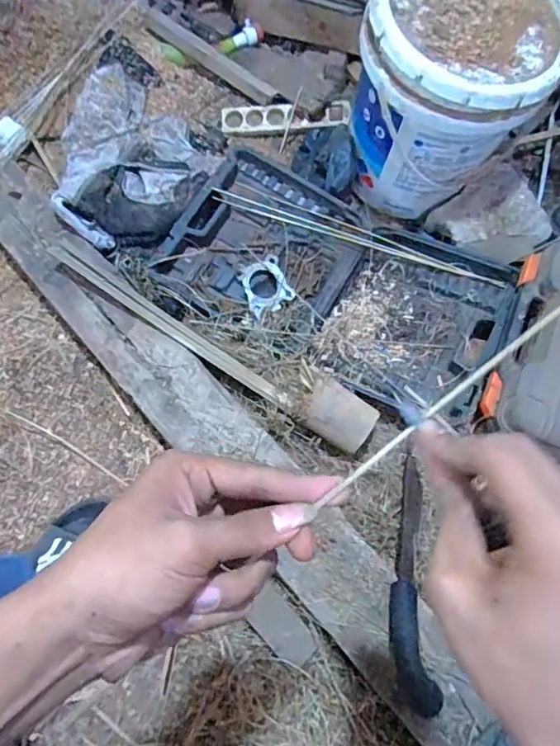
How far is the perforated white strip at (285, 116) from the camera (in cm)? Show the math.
Edges: (220, 123), (350, 114)
Actual size ~ 27.4 cm
Apparent size = sqrt((350 - 220)**2 + (123 - 114)**2) = 130 px
Focal length ~ 530 px
Depth = focal length * actual size / apparent size = 530 * 27.4 / 130 = 111.7 cm
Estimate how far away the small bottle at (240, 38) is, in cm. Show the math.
Edges: (224, 54), (259, 24)
Actual size ~ 10.6 cm
Apparent size = sqrt((259 - 224)**2 + (54 - 24)**2) = 46 px
Depth = focal length * actual size / apparent size = 530 * 10.6 / 46 = 122.1 cm
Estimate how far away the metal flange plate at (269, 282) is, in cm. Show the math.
Edges: (251, 264), (277, 310)
Actual size ~ 9.1 cm
Apparent size = sqrt((277 - 251)**2 + (310 - 264)**2) = 53 px
Depth = focal length * actual size / apparent size = 530 * 9.1 / 53 = 91.0 cm
